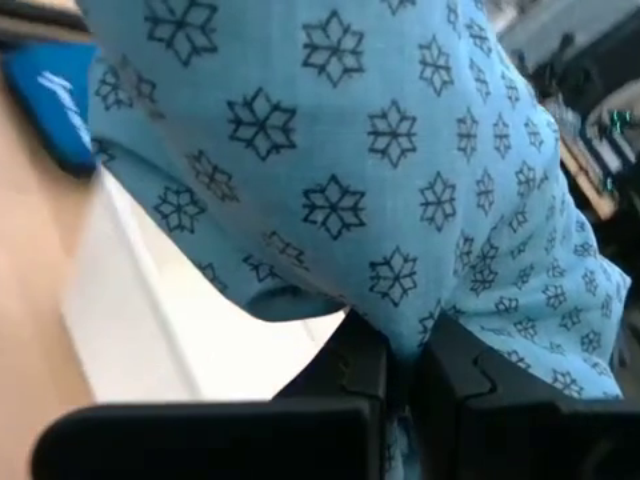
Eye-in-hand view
[request] Say whether point (108, 150) is located less than 53 millimetres from the camera that shot this.
[reply] Nope
[request] Depth difference? point (38, 138) vs. point (152, 84). Roughly is fine. Don't use digits.
[reply] Four hundred forty-five millimetres
[request] What's the distance between point (108, 150) and point (490, 362)? Roughly is fine. Don't use digits.
[reply] Eighty-five millimetres
[request] What distance is point (490, 362) from the camera at? Roughly is fine. Don't use digits.
[reply] Sixty-seven millimetres
[request] What's the distance from my viewpoint to point (319, 248)? Roughly is fine. Don't use digits.
[reply] Eighty millimetres
[request] Point (38, 138) to point (503, 251), how far? Roughly is fine. Don't use digits.
[reply] Five hundred sixty-six millimetres
[request] Camera distance of point (243, 210)? Roughly is fine. Don't use digits.
[reply] Eighty-one millimetres
